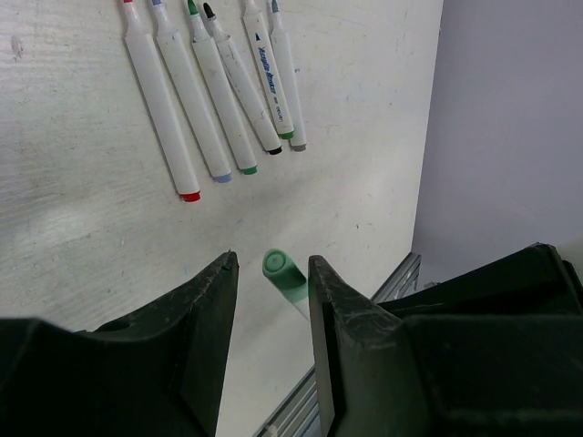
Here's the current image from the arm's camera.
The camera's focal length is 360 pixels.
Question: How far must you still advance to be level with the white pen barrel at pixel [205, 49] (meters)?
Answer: 0.119 meters

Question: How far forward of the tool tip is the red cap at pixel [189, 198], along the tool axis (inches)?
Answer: 2.6 inches

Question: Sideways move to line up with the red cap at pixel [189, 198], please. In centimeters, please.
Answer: left 5.3 centimeters

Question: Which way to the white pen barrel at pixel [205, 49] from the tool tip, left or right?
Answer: left

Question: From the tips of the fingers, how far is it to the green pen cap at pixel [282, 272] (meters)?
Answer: 0.007 meters

